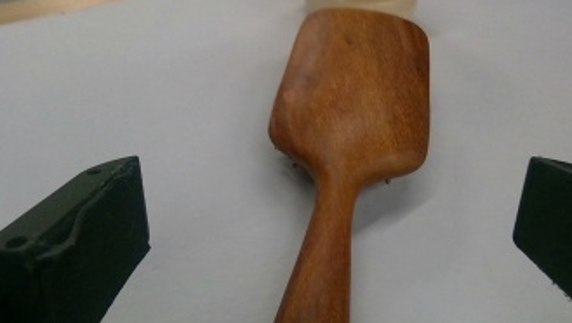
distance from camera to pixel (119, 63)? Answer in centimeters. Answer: I'd say 29.0 centimeters.
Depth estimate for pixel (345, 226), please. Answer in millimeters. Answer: The camera is 162 millimeters from pixel (345, 226).
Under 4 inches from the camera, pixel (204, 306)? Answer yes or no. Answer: no
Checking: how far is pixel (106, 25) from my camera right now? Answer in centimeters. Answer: Roughly 33.1 centimeters from the viewpoint.
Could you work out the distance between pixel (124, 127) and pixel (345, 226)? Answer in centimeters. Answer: It's about 15.8 centimeters.
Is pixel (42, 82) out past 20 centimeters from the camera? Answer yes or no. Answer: yes
